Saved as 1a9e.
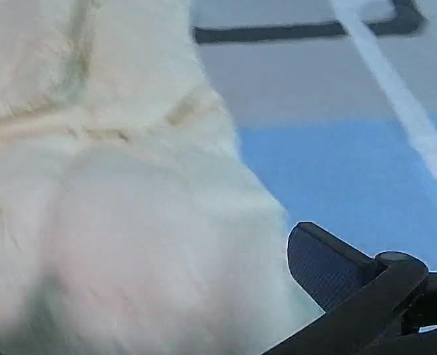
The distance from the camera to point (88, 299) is 178 mm.
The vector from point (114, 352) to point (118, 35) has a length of 203 mm.
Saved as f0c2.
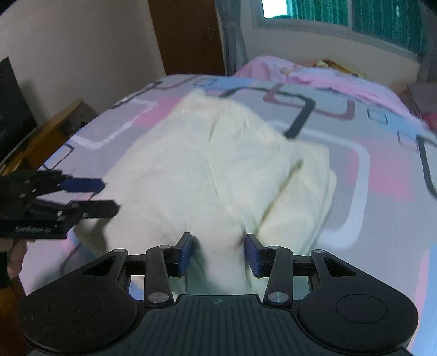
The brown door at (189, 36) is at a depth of 1705 mm.
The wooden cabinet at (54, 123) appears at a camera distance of 1190 mm.
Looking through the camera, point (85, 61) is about 1366 mm away.
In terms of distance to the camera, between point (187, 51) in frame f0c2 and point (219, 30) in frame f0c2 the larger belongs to point (187, 51) in frame f0c2.
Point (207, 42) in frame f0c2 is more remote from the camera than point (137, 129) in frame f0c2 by 1286 mm.
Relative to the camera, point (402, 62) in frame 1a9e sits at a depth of 342 mm.
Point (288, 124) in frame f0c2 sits 353 mm from the camera.
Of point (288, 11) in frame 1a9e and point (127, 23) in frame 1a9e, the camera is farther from point (288, 11) in frame 1a9e.
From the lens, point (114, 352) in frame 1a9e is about 166 mm away.
